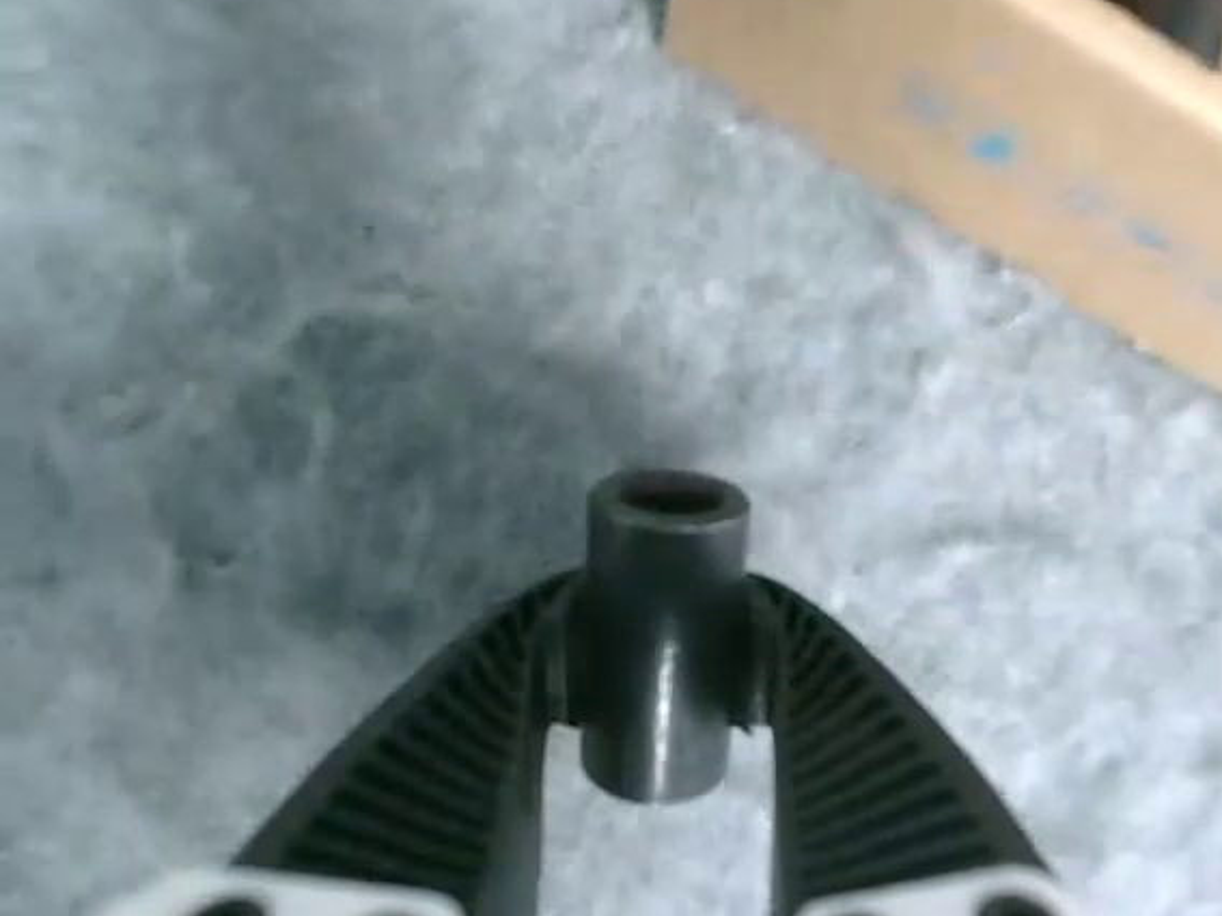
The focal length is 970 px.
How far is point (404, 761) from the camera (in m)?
0.088
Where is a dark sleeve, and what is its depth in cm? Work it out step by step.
Position in the image: (671, 548)
Edges: (661, 470), (661, 800)
Size in pixels = 800 - 470 = 330 px
Real size ≈ 3.8 cm
Depth = focal length * real size / size in pixels = 970 * 3.8 / 330 = 11.2 cm
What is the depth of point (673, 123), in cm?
14.2
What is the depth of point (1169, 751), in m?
0.143
